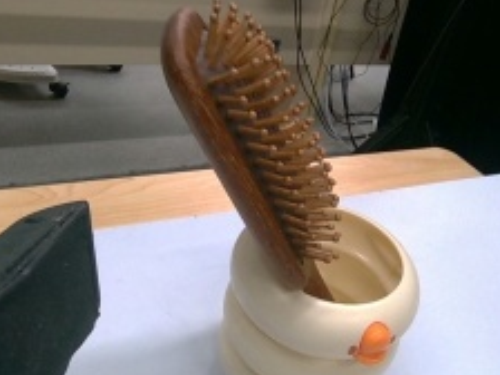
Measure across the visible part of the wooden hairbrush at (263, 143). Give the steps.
Actual span: about 11.8 cm
Endpoints: (189, 9), (327, 259)
Apparent span = sqrt((327 - 189)^2 + (259 - 9)^2) = 286 px
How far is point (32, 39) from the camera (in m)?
1.260
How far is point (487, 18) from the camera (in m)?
1.340
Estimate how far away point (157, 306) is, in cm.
33.0
